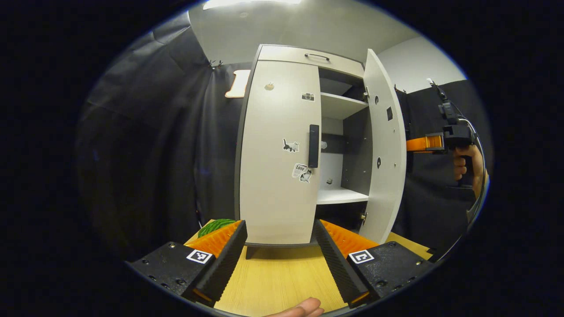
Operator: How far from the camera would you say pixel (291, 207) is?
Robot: 16.6 inches
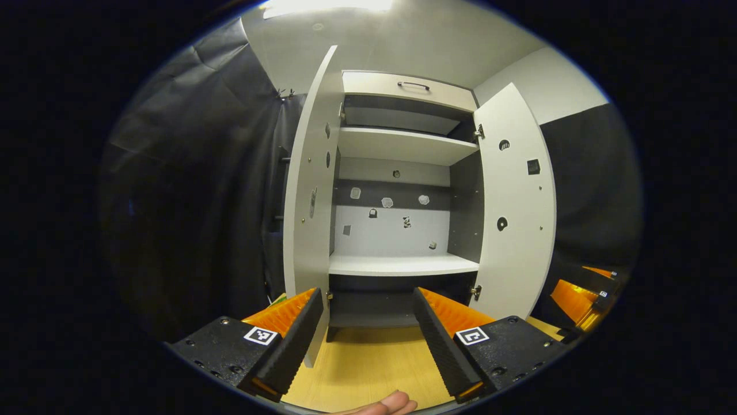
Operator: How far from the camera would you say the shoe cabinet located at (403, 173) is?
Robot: 29.8 inches
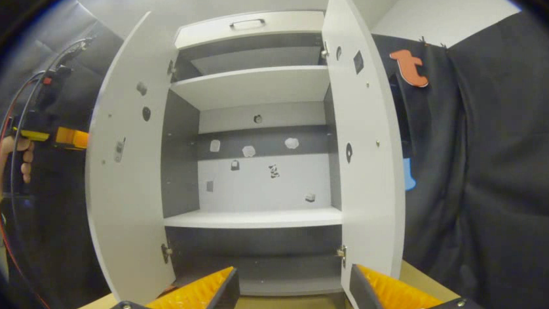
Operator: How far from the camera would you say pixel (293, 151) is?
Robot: 28.9 inches
